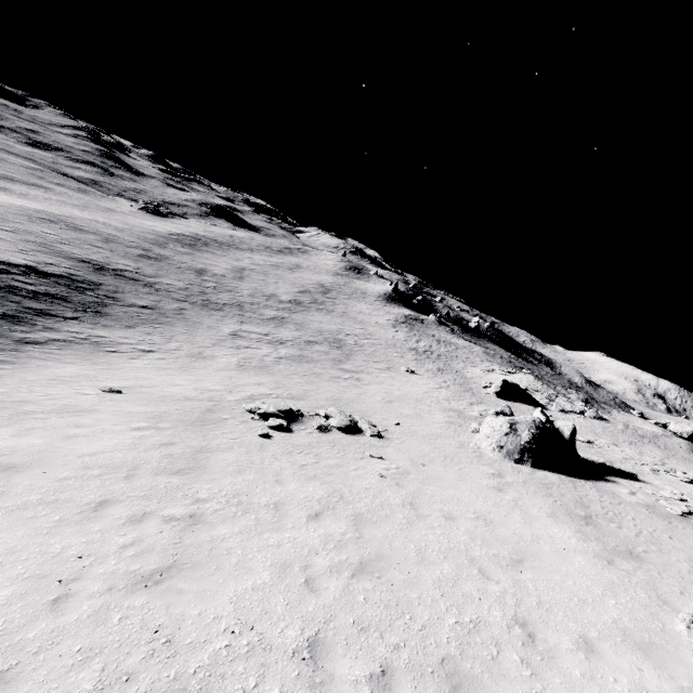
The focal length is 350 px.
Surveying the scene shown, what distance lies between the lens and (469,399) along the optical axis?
3534 cm

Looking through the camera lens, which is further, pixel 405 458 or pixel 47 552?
pixel 405 458

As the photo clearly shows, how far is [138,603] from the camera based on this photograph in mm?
5875

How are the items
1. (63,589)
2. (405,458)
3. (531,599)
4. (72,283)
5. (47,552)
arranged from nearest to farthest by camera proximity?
(63,589), (47,552), (531,599), (405,458), (72,283)

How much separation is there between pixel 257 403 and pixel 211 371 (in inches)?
272

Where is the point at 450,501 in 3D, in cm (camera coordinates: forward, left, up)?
(1155, -348, -518)

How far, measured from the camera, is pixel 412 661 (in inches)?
224

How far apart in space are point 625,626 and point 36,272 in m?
38.0

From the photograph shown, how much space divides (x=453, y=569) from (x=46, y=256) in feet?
132

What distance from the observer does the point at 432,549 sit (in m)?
8.74

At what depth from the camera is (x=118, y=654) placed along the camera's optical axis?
16.4 ft

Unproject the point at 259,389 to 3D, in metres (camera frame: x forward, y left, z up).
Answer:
(21.48, 5.40, -2.65)

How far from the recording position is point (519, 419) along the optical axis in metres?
18.3

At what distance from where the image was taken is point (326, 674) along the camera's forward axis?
5219 mm

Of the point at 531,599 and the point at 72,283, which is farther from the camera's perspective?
the point at 72,283

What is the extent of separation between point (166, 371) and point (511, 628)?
799 inches

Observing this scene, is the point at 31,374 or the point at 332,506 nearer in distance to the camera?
the point at 332,506

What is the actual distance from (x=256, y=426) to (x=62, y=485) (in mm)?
7356

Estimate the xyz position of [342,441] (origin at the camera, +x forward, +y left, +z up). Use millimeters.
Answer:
(15719, 172, -4298)

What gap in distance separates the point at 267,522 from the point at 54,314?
76.6ft

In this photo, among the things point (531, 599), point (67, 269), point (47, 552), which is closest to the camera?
point (47, 552)

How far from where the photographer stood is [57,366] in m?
17.3

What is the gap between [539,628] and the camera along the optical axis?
22.3 feet
